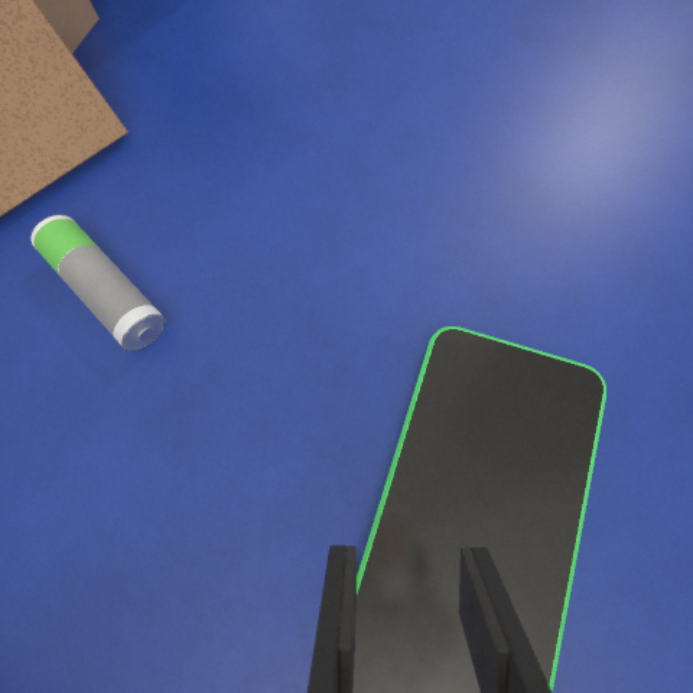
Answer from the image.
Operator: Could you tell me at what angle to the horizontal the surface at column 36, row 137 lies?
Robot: Approx. 55°
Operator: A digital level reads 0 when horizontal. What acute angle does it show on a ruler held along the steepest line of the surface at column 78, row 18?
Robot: Approx. 90°
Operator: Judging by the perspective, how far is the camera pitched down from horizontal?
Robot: Approx. 70°
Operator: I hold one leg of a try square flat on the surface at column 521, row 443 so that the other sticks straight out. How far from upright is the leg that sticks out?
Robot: Approx. 0°
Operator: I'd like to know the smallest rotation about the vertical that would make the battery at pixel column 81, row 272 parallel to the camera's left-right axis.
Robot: Approx. 46°
